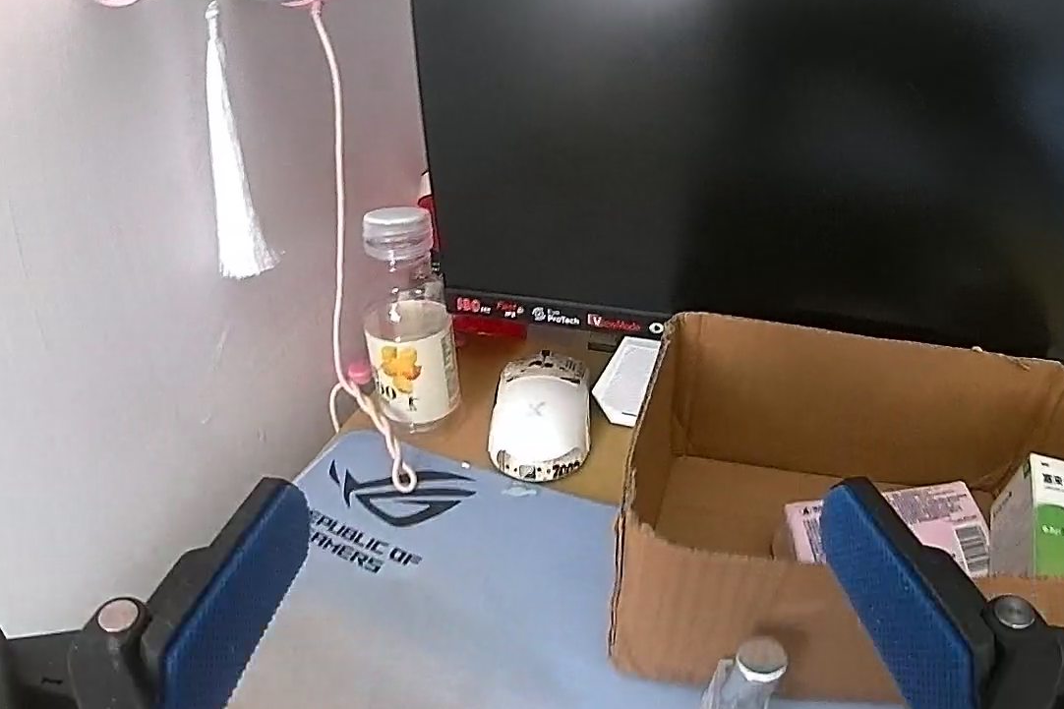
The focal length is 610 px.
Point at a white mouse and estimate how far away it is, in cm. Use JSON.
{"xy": [538, 439], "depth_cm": 35.8}
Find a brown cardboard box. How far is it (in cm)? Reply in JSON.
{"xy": [757, 417], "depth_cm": 33.0}
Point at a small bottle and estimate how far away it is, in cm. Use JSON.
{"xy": [407, 324], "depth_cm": 35.9}
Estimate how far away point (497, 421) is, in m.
0.375
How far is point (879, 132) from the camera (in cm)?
24.2
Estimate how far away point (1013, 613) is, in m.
0.060
